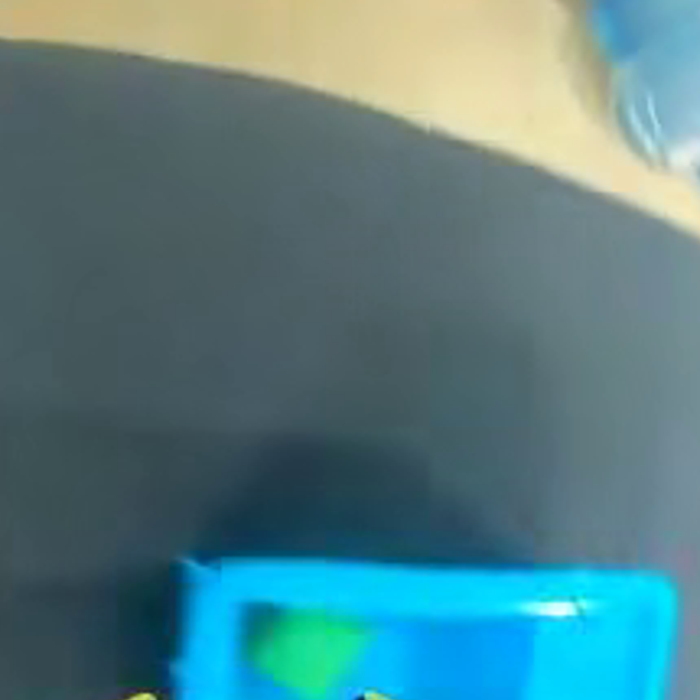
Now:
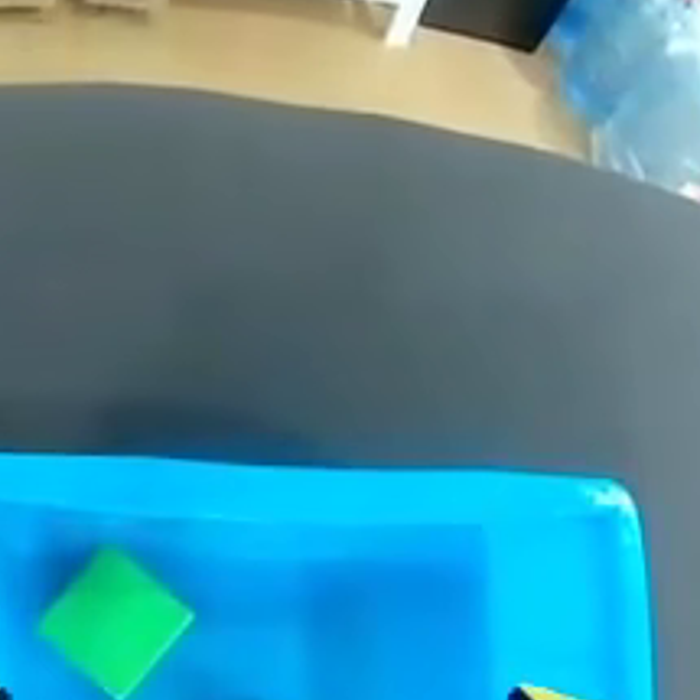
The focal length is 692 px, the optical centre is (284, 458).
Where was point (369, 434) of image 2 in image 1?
[475, 478]
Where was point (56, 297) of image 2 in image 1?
[227, 328]
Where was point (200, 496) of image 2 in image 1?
[423, 601]
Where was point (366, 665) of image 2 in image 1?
[452, 663]
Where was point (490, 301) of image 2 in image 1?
[577, 362]
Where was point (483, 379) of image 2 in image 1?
[562, 433]
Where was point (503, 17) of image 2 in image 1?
out of view
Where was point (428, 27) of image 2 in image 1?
out of view
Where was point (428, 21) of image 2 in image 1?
out of view
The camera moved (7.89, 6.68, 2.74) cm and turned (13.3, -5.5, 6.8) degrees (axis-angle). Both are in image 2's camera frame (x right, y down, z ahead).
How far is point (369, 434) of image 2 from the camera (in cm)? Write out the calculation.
Same point in image 1: (475, 478)
Lens distortion: small
Corrected for the turn = (475, 478) rotated by (-13.3, 5.5, -6.8) degrees = (567, 617)
Disparity in x = 567 − 369 = 198 px
Pixels from centre = 567 − 284 = 283 px
Depth = (focal length × move right − pixels from centre × move ahead) / disparity = (692 × 7.89 − 283 × 2.74) / 198 = (5459.88 − 775.42) / 198 = 4684.46 / 198 = 23.7 cm
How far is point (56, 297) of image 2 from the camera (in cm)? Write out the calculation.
Same point in image 1: (227, 328)
Lens distortion: too large to triangulate
Estimated depth ≈ 22.1 cm
